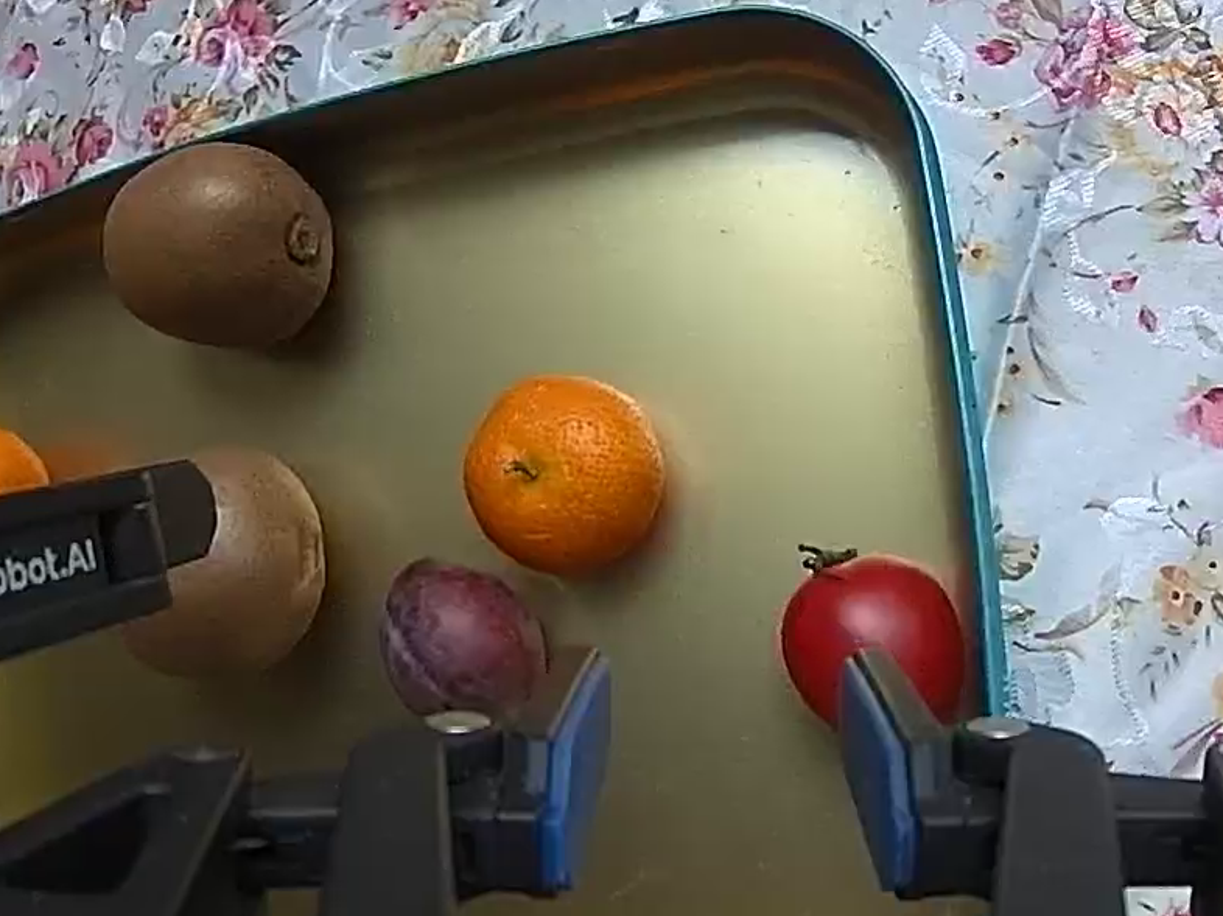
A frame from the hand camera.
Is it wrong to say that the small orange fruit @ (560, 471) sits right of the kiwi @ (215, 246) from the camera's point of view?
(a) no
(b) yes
(a)
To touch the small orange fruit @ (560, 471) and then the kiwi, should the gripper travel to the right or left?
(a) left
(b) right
(a)
